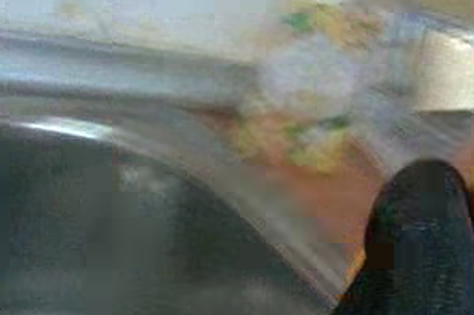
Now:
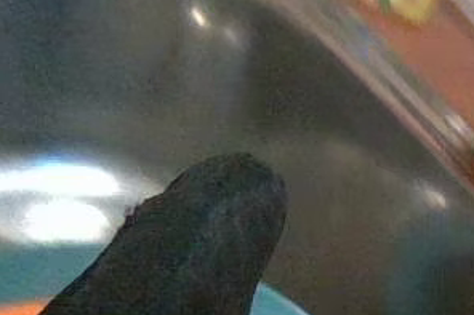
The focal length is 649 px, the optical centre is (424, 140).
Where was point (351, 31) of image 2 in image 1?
[260, 191]
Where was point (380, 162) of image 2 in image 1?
[283, 303]
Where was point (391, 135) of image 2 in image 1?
[290, 279]
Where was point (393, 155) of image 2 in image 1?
[292, 297]
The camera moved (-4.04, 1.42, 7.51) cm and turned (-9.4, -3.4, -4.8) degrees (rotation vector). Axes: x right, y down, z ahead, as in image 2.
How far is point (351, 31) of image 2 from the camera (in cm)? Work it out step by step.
Same point in image 1: (260, 191)
Lens distortion: small
Without the rotation = (260, 191) rotated by (9.4, 3.4, 4.8) degrees = (301, 72)
Parallax in x = 301 - 351 = -50 px
Pixels from centre = 301 - 424 = -123 px
Depth = (focal length * move right - pixels from centre * move ahead) / parallax = (649 * (-4.04) - (-123) * 7.51) / (-50) = (-2621.96 - (-923.73)) / (-50) = -1698.23 / (-50) = 34.0 cm
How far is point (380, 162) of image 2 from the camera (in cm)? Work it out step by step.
Same point in image 1: (283, 303)
Lens distortion: small
Without the rotation = (283, 303) rotated by (9.4, 3.4, 4.8) degrees = (318, 182)
Parallax in x = 318 - 380 = -62 px
Pixels from centre = 318 - 424 = -106 px
Depth = (focal length * move right - pixels from centre * move ahead) / parallax = (649 * (-4.04) - (-106) * 7.51) / (-62) = (-2621.96 - (-796.06)) / (-62) = -1825.9 / (-62) = 29.5 cm
